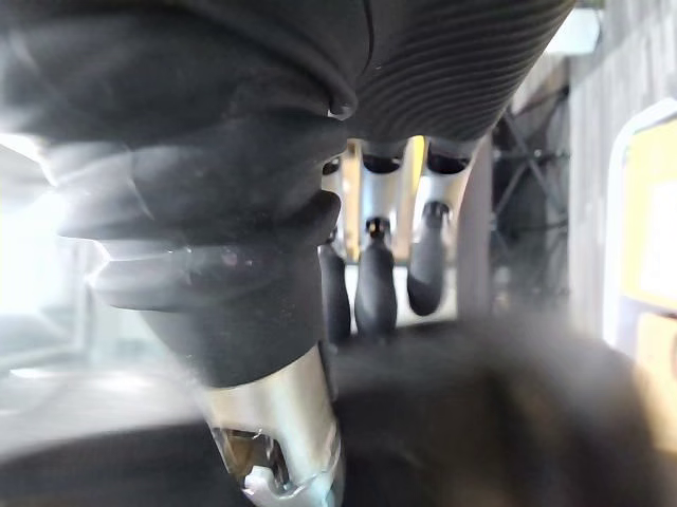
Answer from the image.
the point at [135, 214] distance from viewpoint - 6.0 cm
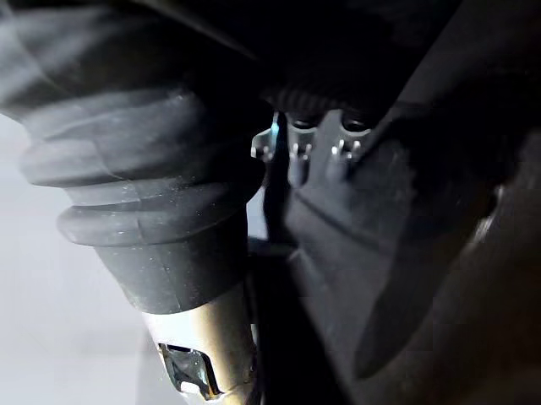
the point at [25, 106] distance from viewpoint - 4.9 cm
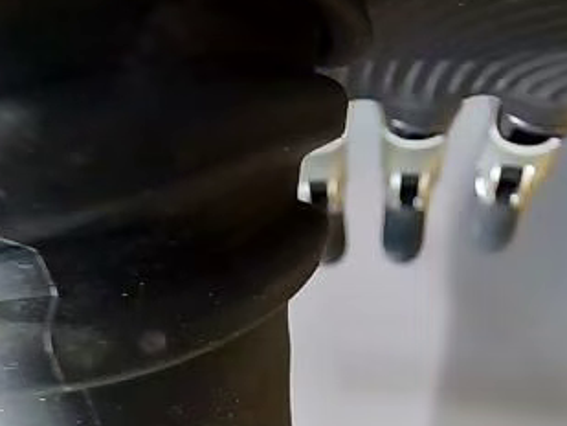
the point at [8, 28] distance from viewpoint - 5.0 cm
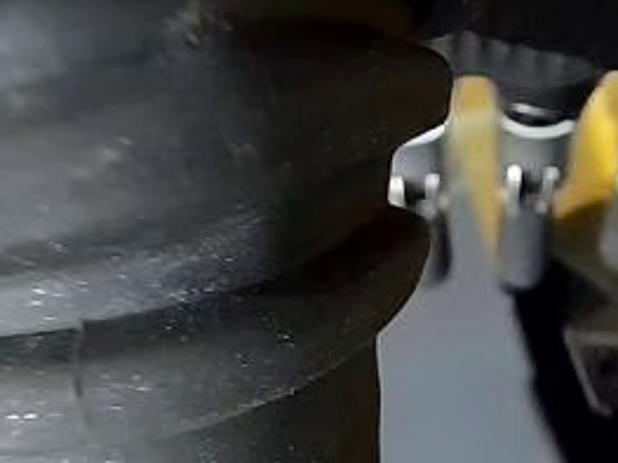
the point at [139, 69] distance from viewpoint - 5.7 cm
